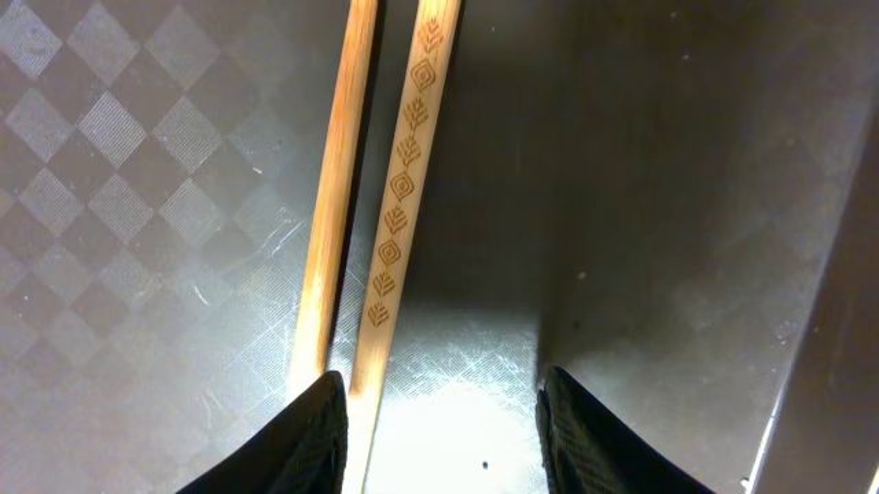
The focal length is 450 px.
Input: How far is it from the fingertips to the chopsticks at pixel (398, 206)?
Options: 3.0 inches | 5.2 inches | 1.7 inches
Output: 1.7 inches
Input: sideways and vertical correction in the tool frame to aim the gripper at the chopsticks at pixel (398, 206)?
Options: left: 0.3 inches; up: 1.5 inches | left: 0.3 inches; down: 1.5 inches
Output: left: 0.3 inches; up: 1.5 inches
